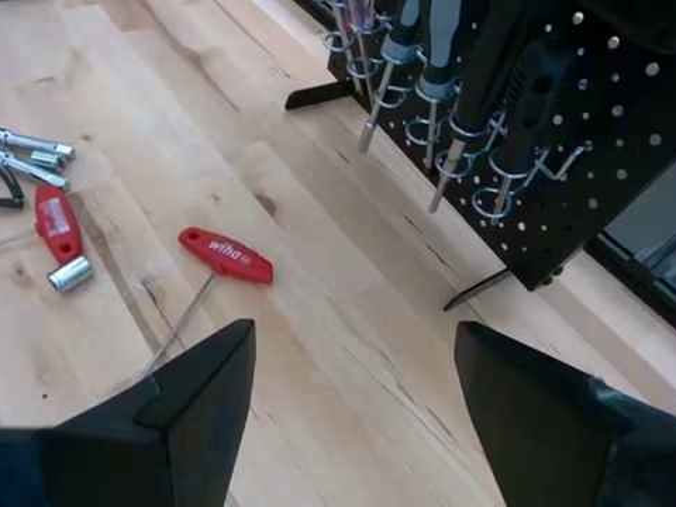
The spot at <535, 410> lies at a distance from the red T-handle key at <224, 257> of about 0.278 m.
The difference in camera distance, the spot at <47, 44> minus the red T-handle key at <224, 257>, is 0.126 m.
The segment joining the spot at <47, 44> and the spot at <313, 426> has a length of 0.466 m.
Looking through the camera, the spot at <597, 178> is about 0.285 m away.
